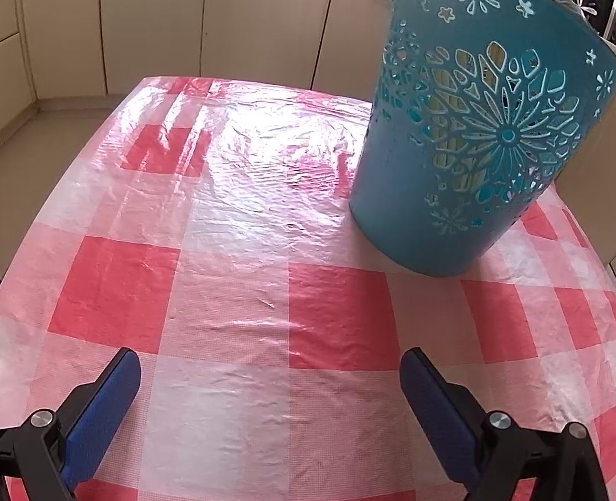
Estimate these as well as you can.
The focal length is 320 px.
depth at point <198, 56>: 87 cm
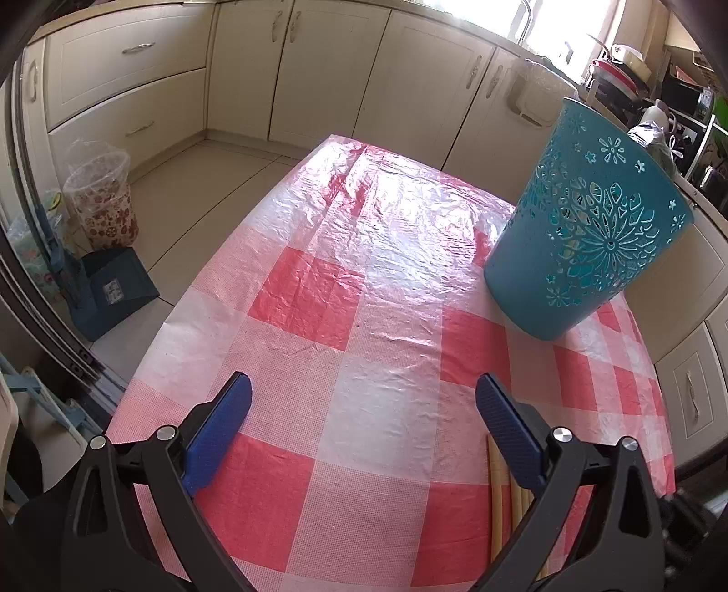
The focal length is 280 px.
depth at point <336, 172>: 25 cm
